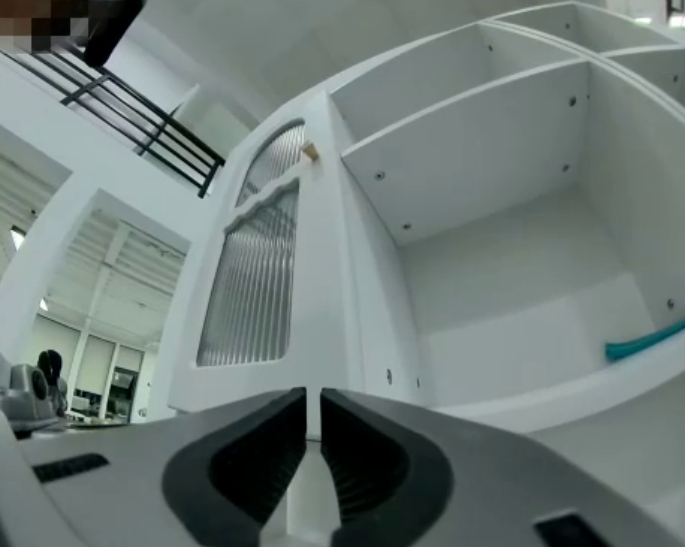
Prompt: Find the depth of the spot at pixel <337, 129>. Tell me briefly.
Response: The depth is 35.4 cm.

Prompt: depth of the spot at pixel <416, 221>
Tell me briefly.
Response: It's about 40.2 cm away.

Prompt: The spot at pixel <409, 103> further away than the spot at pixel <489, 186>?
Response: Yes.

